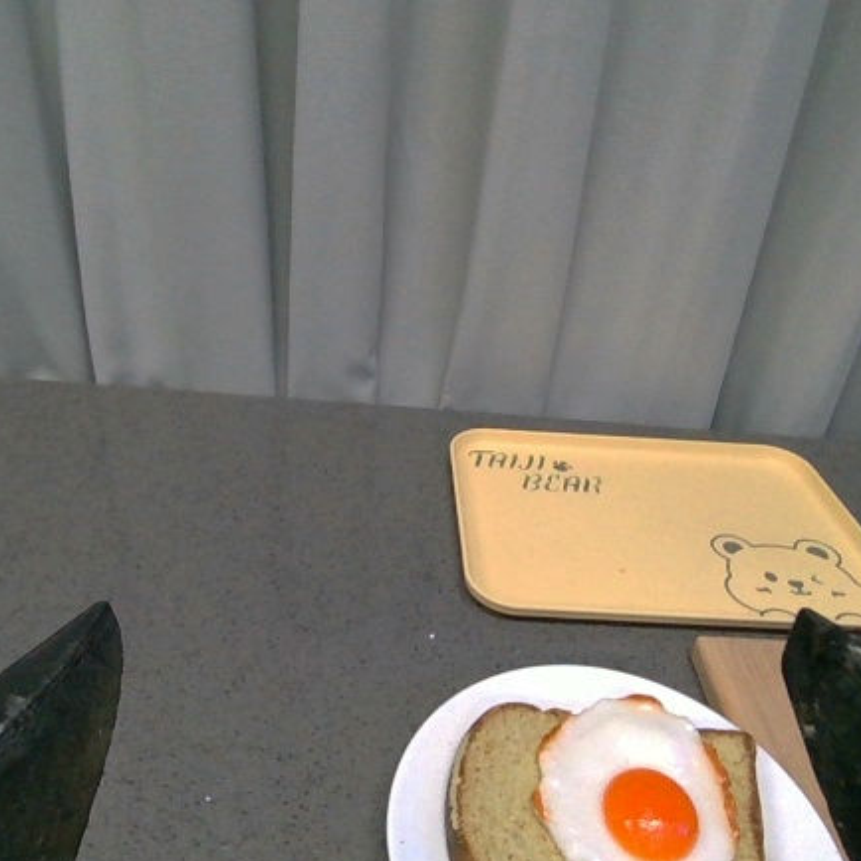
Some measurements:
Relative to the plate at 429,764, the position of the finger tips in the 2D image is higher.
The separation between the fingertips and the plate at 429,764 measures 30.3 centimeters.
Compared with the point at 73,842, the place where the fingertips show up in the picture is higher.
